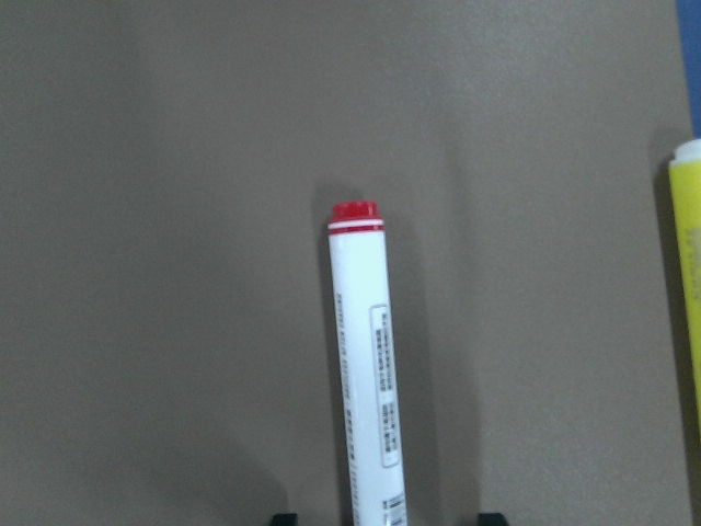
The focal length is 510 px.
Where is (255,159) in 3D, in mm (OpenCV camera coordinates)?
(-28, -31, 149)

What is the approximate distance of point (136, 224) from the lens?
5.84 inches

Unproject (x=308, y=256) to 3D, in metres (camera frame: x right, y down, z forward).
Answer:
(-0.012, -0.002, 0.150)

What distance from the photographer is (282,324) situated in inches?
5.93

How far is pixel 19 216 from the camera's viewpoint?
14.7 centimetres

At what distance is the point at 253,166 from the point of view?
149 mm

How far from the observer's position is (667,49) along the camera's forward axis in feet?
0.502

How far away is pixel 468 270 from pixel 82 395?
121 mm

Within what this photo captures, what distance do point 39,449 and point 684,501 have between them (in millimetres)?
198

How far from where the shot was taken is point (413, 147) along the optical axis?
15.0 centimetres

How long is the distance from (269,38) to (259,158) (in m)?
0.035

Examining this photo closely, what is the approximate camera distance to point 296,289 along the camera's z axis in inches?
5.92

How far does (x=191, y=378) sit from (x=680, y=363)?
0.490 ft

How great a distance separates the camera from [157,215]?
0.149 m

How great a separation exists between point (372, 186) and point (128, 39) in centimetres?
8.2

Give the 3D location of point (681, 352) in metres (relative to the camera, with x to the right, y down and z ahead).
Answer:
(0.102, 0.027, 0.156)

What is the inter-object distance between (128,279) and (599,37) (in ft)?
0.517

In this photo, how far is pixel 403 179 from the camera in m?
0.151
